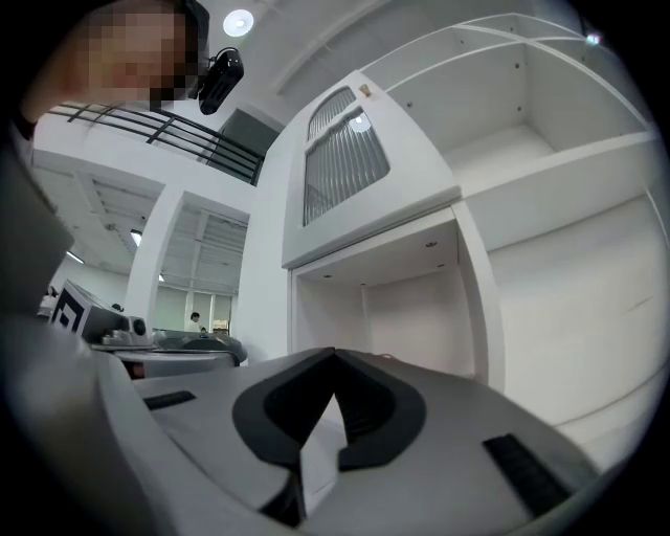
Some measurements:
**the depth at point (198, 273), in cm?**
335.9 centimeters.

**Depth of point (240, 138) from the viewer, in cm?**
Around 193.9 centimeters.

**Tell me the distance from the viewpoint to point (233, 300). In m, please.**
Its depth is about 5.338 meters.

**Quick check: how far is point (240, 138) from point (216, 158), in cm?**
Looks like 59.9 centimeters.

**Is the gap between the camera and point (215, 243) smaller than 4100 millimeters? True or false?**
true

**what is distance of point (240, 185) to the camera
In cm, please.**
Around 158.8 centimeters.

